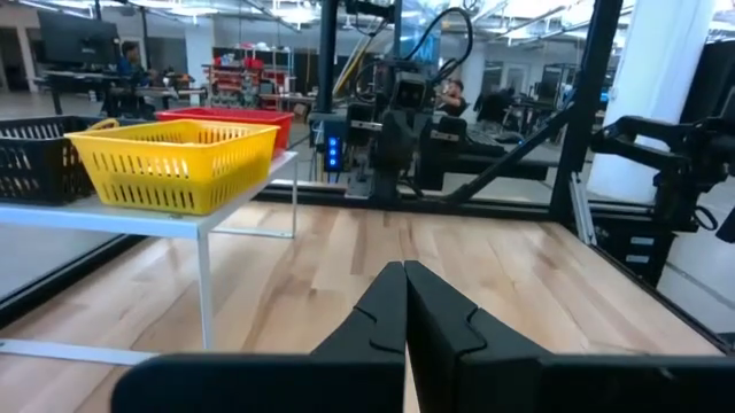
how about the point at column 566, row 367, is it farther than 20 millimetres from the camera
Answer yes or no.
yes
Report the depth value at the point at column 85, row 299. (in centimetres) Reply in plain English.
From the lens, the point at column 85, row 299 is about 40.5 centimetres away.
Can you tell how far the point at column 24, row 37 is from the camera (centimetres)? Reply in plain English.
The z-distance from the camera to the point at column 24, row 37 is 322.6 centimetres.
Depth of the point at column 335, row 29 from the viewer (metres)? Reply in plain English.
The camera sees the point at column 335, row 29 at a depth of 1.173 metres.
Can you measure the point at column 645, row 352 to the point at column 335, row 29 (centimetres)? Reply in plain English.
The 3D distance between the point at column 645, row 352 and the point at column 335, row 29 comes to 114.3 centimetres.
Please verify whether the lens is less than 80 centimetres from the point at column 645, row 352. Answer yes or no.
yes
